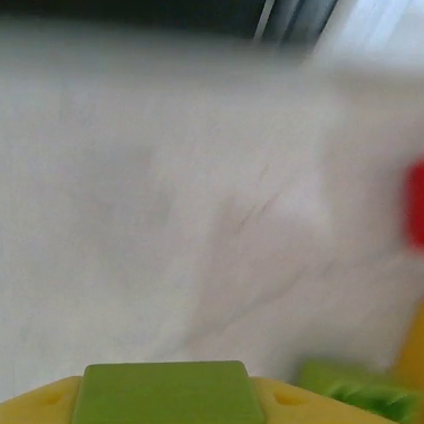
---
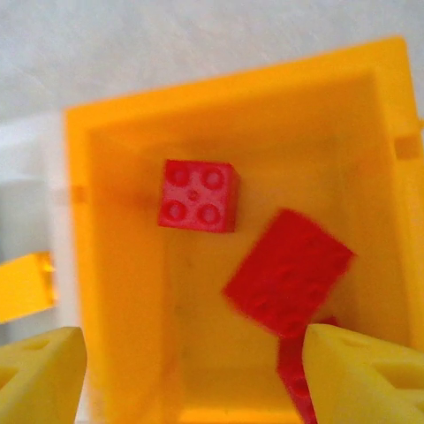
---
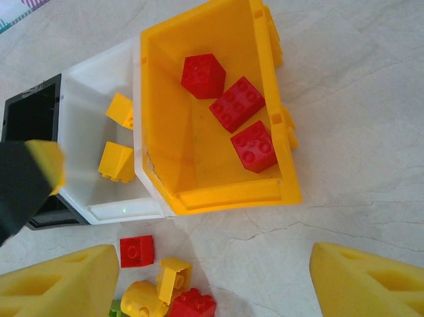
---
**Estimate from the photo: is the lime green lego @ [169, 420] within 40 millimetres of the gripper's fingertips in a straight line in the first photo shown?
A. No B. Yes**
B

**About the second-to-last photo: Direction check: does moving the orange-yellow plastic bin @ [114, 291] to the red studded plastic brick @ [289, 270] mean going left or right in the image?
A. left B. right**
B

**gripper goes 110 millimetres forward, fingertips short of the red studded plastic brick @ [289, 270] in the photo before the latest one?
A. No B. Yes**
A

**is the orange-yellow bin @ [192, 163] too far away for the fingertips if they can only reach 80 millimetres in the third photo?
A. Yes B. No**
A

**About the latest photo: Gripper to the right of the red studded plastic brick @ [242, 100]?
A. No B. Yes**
A

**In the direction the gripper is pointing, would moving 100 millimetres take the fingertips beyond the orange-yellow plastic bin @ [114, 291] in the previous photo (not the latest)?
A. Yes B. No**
A

